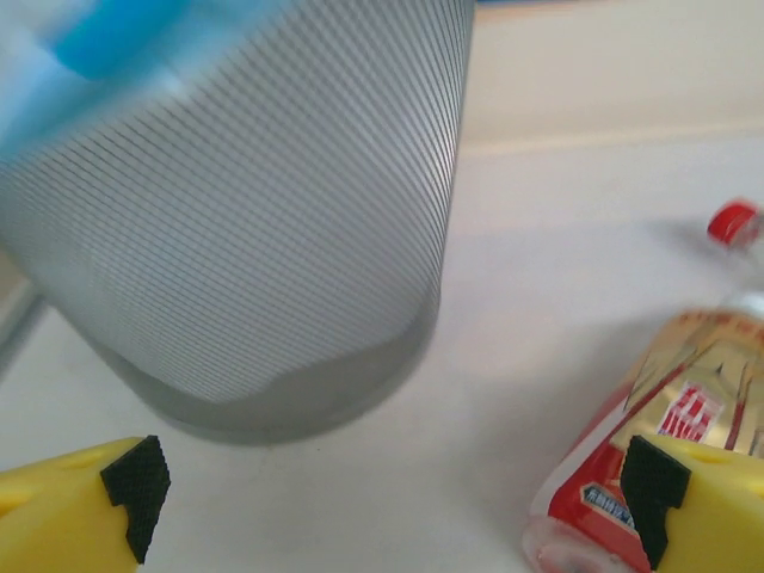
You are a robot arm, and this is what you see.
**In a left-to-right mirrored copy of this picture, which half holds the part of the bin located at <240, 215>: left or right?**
Right.

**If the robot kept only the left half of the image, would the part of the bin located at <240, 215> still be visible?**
Yes.

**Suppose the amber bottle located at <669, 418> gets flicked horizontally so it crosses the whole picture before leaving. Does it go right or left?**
Left.

